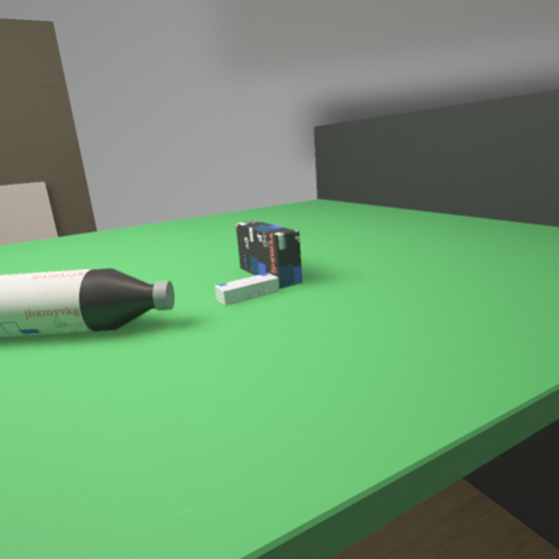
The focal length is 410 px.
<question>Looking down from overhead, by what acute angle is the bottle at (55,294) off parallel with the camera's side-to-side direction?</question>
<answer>Approximately 1 degree.</answer>
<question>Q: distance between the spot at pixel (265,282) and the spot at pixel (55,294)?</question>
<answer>Approximately 221 millimetres.</answer>
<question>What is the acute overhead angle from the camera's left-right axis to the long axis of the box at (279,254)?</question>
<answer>Approximately 61 degrees.</answer>
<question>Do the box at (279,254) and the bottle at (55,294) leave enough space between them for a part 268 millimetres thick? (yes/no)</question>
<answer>No.</answer>
